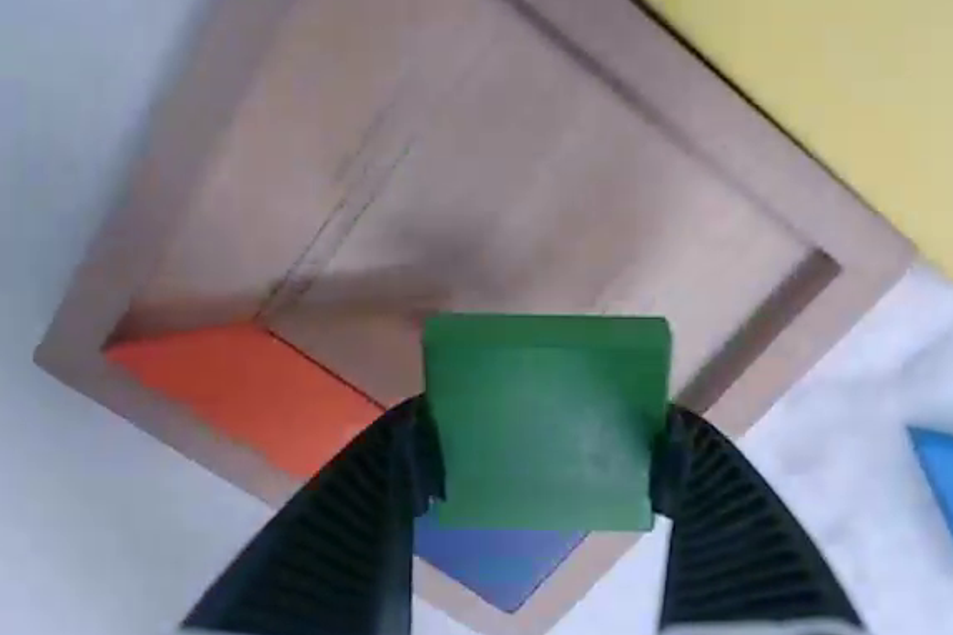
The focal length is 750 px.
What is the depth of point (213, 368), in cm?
14.4
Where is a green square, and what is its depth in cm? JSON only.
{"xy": [549, 404], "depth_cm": 11.9}
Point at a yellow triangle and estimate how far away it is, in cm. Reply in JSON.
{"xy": [870, 34], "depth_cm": 11.9}
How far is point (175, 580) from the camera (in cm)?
17.4
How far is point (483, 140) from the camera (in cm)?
13.3
